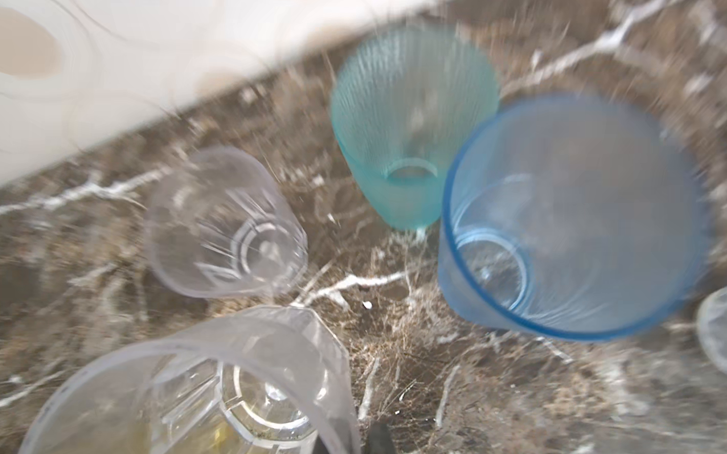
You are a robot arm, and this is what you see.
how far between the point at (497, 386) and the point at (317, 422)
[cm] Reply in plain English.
About 19.4 centimetres.
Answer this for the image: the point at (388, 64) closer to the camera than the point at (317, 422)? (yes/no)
no
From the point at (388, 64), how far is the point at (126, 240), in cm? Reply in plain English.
I'd say 27.4 centimetres.
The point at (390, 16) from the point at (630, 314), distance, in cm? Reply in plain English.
Approximately 30.6 centimetres.
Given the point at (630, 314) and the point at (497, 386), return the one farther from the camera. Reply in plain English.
The point at (497, 386) sits farther back.
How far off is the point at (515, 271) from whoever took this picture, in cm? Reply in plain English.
Close to 25.1 centimetres.
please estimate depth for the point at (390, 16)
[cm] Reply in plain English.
33.0 centimetres or so.
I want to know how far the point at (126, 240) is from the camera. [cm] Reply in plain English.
I'd say 30.6 centimetres.
